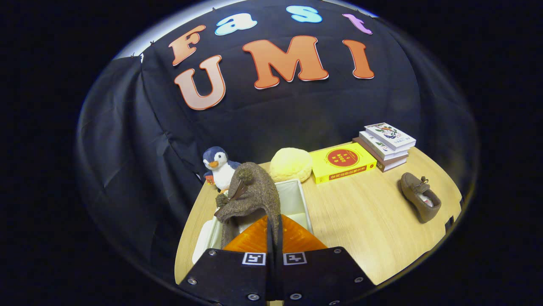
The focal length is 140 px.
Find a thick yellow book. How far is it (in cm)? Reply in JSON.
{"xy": [344, 160], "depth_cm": 50.3}
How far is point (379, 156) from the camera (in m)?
0.459
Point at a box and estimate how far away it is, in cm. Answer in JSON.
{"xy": [289, 187], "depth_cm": 31.3}
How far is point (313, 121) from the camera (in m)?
0.663
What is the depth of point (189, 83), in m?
0.541
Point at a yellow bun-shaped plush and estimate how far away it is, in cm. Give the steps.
Position in the image: (291, 164)
Edges: (269, 165), (311, 164)
Apparent size = √((311 − 269)² + (165 − 164)²) = 42 px
Real size ≈ 14.9 cm
Distance = focal length × real size ÷ apparent size = 140 × 14.9 ÷ 42 = 49.7 cm
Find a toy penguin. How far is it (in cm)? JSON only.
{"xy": [221, 166], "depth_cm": 51.0}
